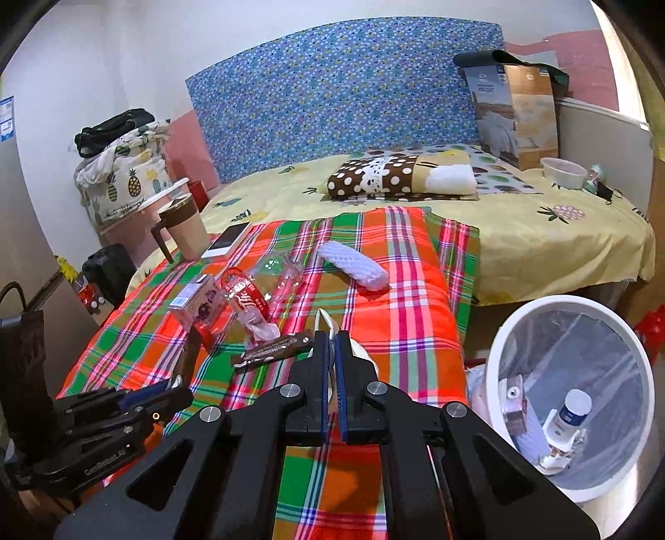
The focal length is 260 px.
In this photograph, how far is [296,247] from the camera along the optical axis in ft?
1.428

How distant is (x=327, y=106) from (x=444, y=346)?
139.5 centimetres

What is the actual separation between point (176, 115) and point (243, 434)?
188.8cm

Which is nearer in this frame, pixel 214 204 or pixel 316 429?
pixel 316 429

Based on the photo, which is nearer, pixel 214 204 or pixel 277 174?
pixel 214 204

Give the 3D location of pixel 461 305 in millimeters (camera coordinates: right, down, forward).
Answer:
(245, 53, 413)

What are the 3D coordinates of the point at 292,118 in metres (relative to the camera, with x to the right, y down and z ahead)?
(-0.183, -0.897, 1.251)

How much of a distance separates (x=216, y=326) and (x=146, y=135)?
1187mm

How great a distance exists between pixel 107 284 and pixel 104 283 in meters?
0.021

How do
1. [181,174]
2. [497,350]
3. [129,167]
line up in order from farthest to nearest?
[181,174]
[129,167]
[497,350]

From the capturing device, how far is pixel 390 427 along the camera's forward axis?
62mm

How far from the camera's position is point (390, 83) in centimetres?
105.3

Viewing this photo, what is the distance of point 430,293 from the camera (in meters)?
0.276

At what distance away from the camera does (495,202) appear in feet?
1.986

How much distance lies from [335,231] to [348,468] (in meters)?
0.360

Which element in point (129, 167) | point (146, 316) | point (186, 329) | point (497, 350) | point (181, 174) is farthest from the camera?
point (181, 174)

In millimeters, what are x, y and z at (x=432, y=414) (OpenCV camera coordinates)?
(34, 44, 68)

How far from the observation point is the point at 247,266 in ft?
1.365

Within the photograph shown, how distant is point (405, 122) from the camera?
1.175 metres

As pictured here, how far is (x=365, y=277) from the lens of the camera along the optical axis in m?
0.283

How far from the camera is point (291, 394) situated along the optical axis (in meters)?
0.077

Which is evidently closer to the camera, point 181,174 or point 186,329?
point 186,329

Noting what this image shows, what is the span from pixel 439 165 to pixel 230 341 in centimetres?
73.0
